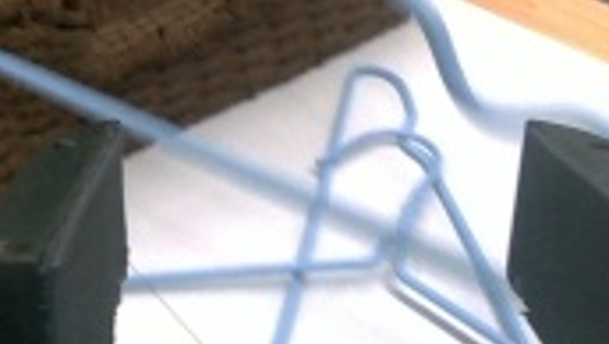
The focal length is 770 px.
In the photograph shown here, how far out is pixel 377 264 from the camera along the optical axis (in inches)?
13.50

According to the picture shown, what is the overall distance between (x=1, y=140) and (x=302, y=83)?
178 mm

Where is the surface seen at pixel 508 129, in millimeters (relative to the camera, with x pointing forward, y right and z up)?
(418, 107, 23)

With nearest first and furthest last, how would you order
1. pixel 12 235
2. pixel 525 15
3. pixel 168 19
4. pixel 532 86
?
1. pixel 12 235
2. pixel 168 19
3. pixel 532 86
4. pixel 525 15

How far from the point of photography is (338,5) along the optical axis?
44.9 centimetres

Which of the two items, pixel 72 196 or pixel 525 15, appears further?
pixel 525 15

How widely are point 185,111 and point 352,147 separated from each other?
0.300 feet

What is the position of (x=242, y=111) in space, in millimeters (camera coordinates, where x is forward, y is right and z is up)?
(432, -35, 34)

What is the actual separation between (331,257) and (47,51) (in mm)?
156

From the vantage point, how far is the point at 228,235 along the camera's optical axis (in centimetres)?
36.1

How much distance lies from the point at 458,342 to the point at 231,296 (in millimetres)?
96

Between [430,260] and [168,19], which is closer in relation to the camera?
[430,260]

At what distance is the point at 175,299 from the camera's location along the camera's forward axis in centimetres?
33.4

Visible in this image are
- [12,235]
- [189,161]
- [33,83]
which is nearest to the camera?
[12,235]

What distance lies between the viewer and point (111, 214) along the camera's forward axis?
93mm

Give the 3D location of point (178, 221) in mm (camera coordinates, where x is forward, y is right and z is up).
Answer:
(368, -61, -24)

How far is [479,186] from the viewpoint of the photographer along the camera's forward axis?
0.386 m

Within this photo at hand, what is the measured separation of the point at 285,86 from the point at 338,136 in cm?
5.6

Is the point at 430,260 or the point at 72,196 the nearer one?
the point at 72,196

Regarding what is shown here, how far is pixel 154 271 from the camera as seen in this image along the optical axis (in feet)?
1.134

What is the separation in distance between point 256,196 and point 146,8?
105mm

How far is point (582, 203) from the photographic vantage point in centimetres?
8.8

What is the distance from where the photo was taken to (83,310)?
0.081 meters
